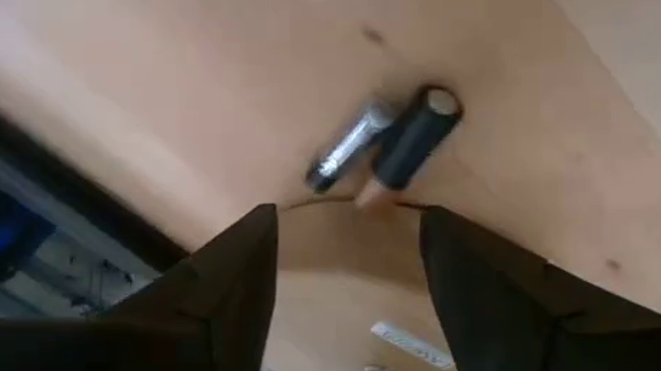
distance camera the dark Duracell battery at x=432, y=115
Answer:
Somewhere near 5.0in.
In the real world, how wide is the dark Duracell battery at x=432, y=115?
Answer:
About 0.5in, judging by the image.
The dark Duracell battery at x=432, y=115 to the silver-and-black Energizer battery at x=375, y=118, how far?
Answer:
Straight line: 0.7in.
